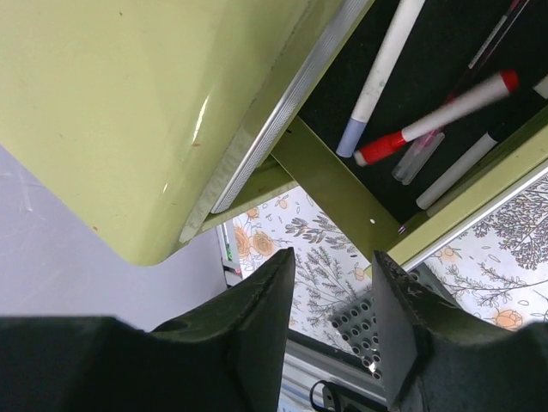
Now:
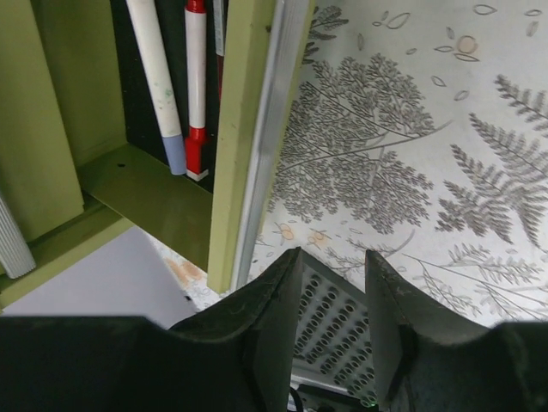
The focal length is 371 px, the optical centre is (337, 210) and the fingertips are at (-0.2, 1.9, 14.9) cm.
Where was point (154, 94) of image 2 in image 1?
[370, 79]
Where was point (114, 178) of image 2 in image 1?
[285, 141]
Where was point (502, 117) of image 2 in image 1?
out of view
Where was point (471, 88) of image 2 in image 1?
out of view
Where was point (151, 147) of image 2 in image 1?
[319, 123]
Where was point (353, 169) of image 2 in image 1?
[527, 205]
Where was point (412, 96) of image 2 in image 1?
out of view
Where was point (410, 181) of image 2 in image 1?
out of view
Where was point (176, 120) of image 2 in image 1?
[371, 110]
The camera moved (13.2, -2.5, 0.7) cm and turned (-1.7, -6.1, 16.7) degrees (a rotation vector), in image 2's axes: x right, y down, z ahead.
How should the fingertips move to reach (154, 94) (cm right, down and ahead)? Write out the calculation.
Match in image 1: (370, 79)
Lens distortion: small
Without the rotation = (370, 79) rotated by (1.7, 6.1, -16.7) degrees = (369, 55)
Shift in x = 369 - 154 = 215 px
Pixels from centre = 369 - 337 = 32 px
Depth = (focal length * move right - pixels from centre * move ahead) / shift = (371 * 13.2 - 32 * 0.7) / 215 = (4897.2 - 22.4) / 215 = 4874.8 / 215 = 22.7 cm
Right of the camera: about -11.4 cm
Down from the camera: about -7.2 cm
From the fingertips = (right, down, depth) - fingertips = (-11.4, -7.2, 22.7) - (-0.2, 1.9, 14.9) = (-11.2, -9.1, 7.8) cm
Would closing now pinch that exact spot? no
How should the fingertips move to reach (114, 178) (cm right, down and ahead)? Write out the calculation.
Match in image 1: (285, 141)
Lens distortion: small
Without the rotation = (285, 141) rotated by (1.7, 6.1, -16.7) degrees = (305, 143)
Shift in x = 305 - 114 = 191 px
Pixels from centre = 305 - 337 = -32 px
Depth = (focal length * move right - pixels from centre * move ahead) / shift = (371 * 13.2 - (-32) * 0.7) / 191 = (4897.2 - (-22.4)) / 191 = 4919.6 / 191 = 25.8 cm
Right of the camera: about -15.7 cm
Down from the camera: about -2.2 cm
From the fingertips = (right, down, depth) - fingertips = (-15.7, -2.2, 25.8) - (-0.2, 1.9, 14.9) = (-15.5, -4.1, 10.9) cm
Would closing now pinch that exact spot? no
